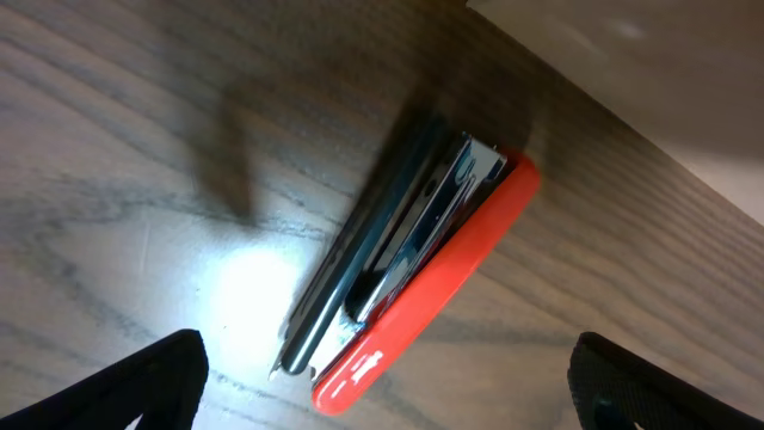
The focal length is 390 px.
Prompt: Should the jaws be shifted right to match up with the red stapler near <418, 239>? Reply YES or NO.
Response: YES

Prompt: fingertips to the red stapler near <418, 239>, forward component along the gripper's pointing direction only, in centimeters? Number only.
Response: 2.7

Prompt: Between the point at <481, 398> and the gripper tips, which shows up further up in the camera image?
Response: the gripper tips

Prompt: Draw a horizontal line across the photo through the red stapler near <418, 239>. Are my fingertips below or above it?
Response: below

